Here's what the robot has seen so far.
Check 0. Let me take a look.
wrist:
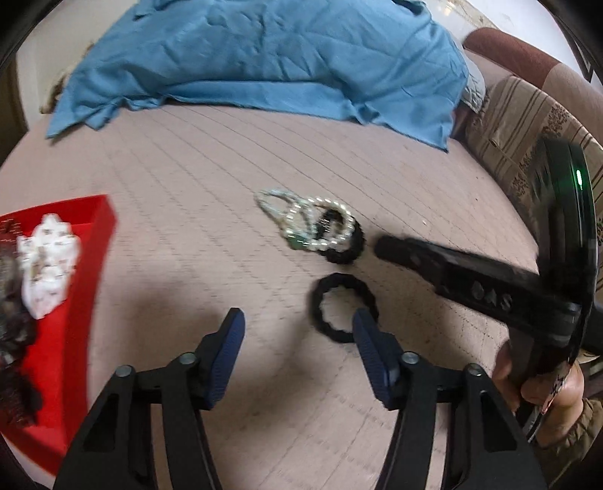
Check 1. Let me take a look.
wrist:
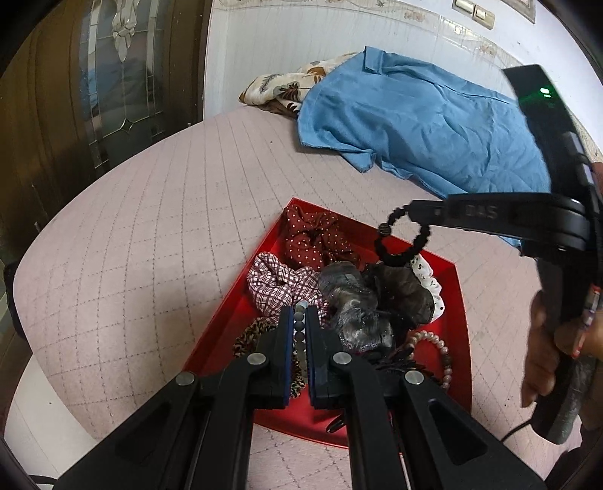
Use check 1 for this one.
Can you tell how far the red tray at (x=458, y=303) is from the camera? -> Roughly 22.2 cm.
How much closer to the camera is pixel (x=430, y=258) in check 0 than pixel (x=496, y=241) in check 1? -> 29.6 cm.
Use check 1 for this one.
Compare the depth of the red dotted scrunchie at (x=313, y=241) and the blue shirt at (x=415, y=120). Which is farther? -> The blue shirt.
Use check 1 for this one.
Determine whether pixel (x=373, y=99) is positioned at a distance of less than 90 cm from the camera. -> Yes.
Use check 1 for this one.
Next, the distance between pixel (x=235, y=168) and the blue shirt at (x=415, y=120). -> Roughly 43.4 cm.
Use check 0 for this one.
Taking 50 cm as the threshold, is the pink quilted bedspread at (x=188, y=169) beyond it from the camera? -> No.
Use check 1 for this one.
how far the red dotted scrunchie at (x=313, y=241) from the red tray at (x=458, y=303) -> Roughly 18.9 cm.
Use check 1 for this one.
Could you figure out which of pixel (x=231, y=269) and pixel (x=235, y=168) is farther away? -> Pixel (x=235, y=168).
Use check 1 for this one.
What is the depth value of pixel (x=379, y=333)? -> Roughly 16.3 cm.
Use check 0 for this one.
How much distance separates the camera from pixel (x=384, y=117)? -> Roughly 41.9 cm.
